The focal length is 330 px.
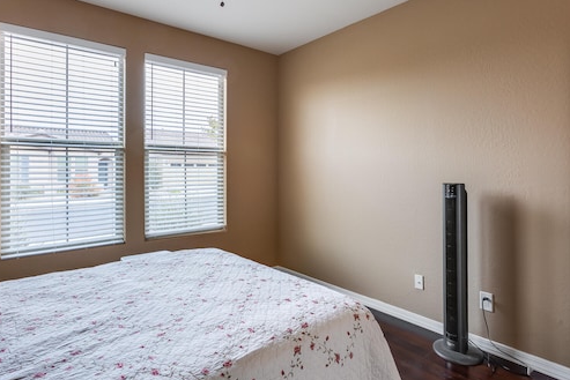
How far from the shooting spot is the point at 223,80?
143 inches

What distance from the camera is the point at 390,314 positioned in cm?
302

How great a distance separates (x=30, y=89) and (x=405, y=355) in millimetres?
3455

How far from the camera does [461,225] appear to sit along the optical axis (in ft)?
7.55

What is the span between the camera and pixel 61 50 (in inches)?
104

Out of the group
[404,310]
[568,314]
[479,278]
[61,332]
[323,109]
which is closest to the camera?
[61,332]

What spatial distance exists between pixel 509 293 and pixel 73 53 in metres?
3.81

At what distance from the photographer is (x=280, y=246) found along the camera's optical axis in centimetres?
418

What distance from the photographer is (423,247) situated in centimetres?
278

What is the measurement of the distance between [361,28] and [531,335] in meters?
2.80

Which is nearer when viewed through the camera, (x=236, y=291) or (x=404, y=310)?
(x=236, y=291)

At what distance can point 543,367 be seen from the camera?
2.19 meters

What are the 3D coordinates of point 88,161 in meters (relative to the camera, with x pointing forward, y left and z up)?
(2.82, 1.70, 0.25)

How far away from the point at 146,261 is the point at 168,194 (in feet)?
3.75

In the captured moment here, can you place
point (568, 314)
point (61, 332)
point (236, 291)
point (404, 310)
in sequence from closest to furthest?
point (61, 332) → point (236, 291) → point (568, 314) → point (404, 310)

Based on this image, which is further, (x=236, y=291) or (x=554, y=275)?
(x=554, y=275)

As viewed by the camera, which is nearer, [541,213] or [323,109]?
[541,213]

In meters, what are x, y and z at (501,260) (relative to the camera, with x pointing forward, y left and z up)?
(2.35, -1.49, -0.48)

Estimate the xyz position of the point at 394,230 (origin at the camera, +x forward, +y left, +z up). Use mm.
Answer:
(2969, -966, -350)

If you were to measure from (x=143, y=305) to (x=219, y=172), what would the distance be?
2230 mm

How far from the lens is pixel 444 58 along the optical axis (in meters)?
2.58

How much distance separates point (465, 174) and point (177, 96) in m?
2.71

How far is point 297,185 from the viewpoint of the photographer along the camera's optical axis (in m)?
3.92
